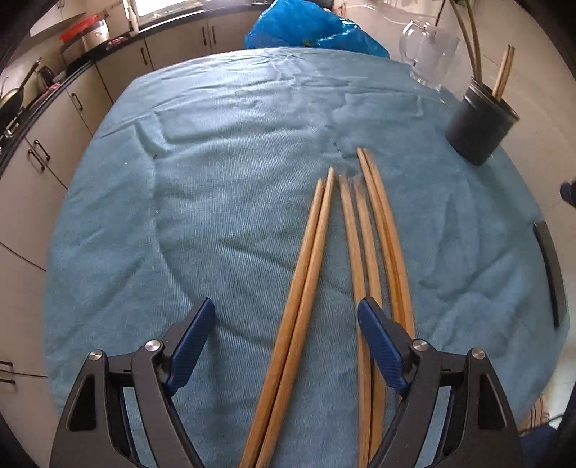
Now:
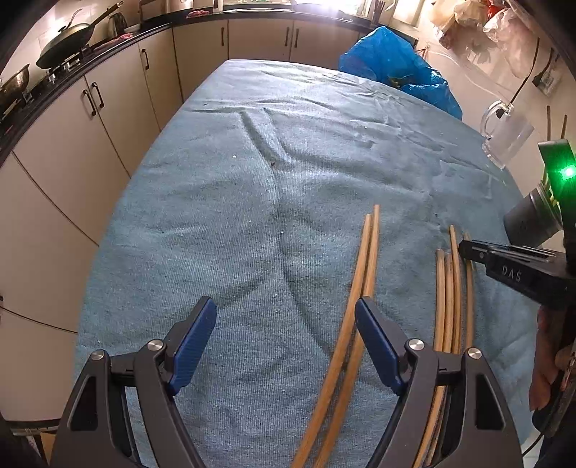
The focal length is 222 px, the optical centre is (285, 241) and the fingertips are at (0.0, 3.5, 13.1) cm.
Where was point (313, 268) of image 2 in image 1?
[183, 233]
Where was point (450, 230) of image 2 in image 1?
[357, 154]
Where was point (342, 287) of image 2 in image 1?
[212, 243]
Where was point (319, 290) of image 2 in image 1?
[189, 252]
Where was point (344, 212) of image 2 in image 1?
[216, 173]
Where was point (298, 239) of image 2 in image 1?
[169, 212]
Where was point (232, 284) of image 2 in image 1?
[122, 268]
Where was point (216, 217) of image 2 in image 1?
[112, 217]
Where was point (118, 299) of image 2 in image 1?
[59, 308]
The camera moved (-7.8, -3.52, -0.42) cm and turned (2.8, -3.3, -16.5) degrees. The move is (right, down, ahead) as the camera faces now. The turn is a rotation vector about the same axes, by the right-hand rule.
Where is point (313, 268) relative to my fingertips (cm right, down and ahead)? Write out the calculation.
Same point in image 1: (183, 233)
Lens distortion: small
Without the rotation = (183, 233) rotated by (-2.8, 3.3, 16.5) degrees = (203, 218)
Parallax in x = 203 - 313 = -110 px
Pixels from centre = 203 - 285 = -82 px
Depth = (focal length · move right - pixels from centre · move ahead) / parallax = (222 · (-7.8) - (-82) · (-0.42)) / (-110) = (-1731.6 - 34.44) / (-110) = -1766.04 / (-110) = 16.1 cm
Right of the camera = (x - centre x) · depth / focal length = (313 - 285) · 16.1 / 222 = 2.0 cm
Down from the camera = (y - centre y) · depth / focal length = (268 - 241) · 16.1 / 222 = 2.0 cm
Offset = (right, down, depth) - fingertips = (2.0, 2.0, 16.1) - (0.0, 3.5, 13.1) = (2.0, -1.5, 3.0) cm
Between the fingers? no
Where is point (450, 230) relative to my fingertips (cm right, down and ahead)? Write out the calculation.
Same point in image 1: (357, 154)
Lens distortion: too large to triangulate
Depth ≈ 18.5 cm
Right of the camera ≈ 17.2 cm
Down from the camera ≈ -1.1 cm
Offset = (right, down, depth) - fingertips = (17.2, -1.1, 18.5) - (0.0, 3.5, 13.1) = (17.2, -4.6, 5.4) cm
Between the fingers? no
